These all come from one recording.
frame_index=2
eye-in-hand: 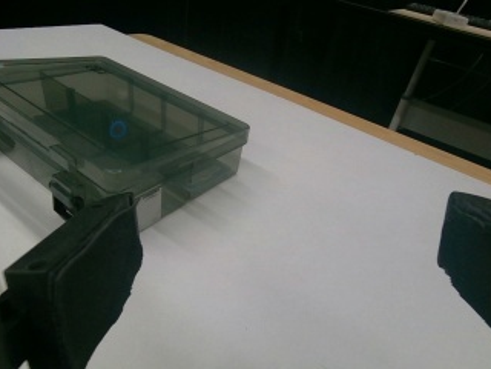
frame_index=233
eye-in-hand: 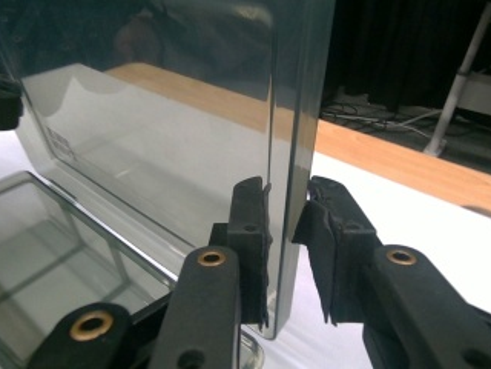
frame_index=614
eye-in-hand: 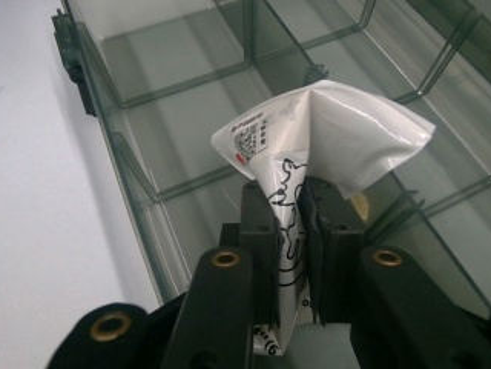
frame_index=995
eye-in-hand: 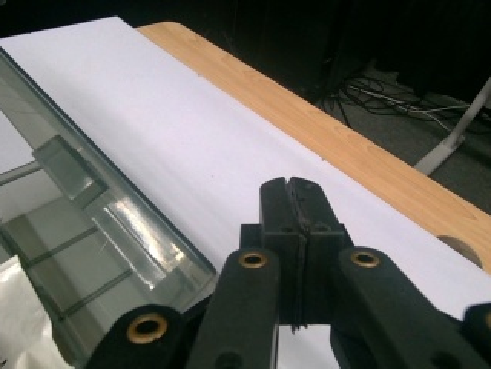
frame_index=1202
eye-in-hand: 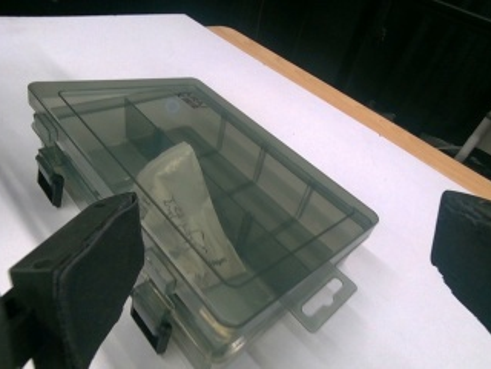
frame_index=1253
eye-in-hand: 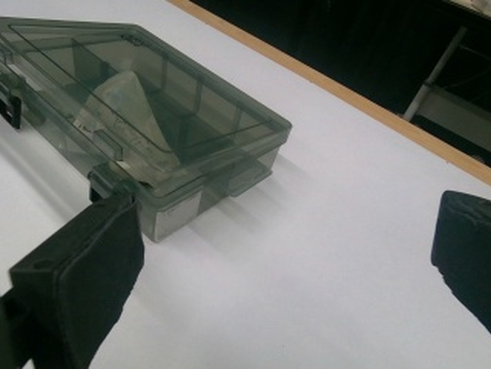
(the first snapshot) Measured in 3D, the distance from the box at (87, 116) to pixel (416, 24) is 1009 millimeters.
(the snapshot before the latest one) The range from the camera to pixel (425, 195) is 319 millimeters.
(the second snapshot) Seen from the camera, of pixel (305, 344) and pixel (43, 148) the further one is pixel (43, 148).
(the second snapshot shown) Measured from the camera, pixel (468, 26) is 1513 millimeters away.
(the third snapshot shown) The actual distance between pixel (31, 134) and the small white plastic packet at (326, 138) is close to 127 millimeters.
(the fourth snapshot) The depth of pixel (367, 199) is 311 millimeters.
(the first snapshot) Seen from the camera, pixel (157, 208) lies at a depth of 224 millimeters.
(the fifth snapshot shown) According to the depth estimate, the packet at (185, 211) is 199 millimeters from the camera.
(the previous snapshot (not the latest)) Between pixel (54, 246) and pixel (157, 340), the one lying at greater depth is pixel (157, 340).
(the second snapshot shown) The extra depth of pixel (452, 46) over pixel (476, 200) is 1300 millimeters.
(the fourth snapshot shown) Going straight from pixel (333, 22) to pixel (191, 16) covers 563 millimeters.
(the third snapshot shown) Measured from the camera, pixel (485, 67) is 116 millimeters away.
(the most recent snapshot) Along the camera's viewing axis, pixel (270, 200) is 261 millimeters out.
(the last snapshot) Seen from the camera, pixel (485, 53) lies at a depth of 1404 millimeters.
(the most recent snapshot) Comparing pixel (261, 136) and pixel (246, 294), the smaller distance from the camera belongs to pixel (246, 294).
